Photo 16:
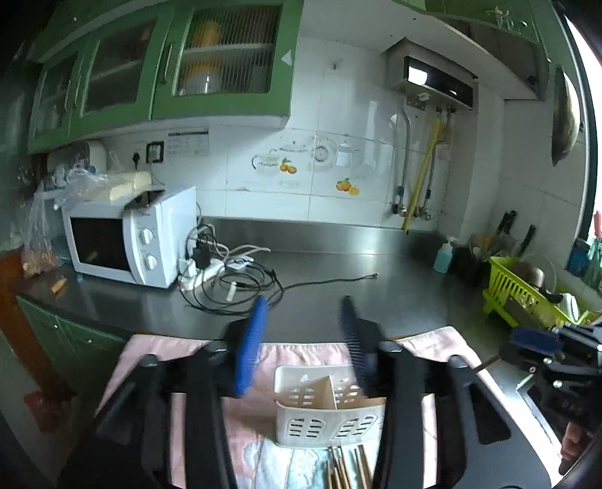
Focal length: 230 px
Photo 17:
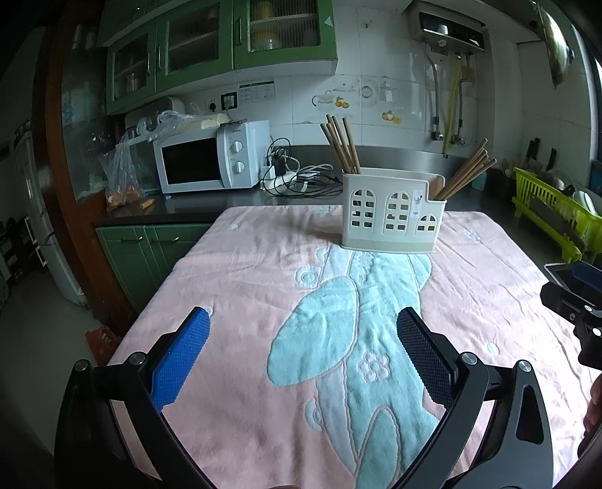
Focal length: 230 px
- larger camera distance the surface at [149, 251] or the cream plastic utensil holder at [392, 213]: The surface at [149, 251].
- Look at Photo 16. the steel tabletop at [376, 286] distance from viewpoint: 74.8 cm.
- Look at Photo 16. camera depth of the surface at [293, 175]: 86.3 cm.
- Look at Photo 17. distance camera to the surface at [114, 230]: 76.0 cm.
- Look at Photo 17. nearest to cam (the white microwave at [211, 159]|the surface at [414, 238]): The surface at [414, 238].
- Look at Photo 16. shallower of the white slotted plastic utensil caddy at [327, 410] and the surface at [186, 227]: The white slotted plastic utensil caddy at [327, 410].
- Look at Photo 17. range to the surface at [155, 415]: 4.0 cm.
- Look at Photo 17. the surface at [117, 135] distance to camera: 85.4 cm.
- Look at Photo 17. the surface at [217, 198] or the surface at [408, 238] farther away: The surface at [217, 198].
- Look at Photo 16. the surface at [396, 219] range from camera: 98.1 cm.
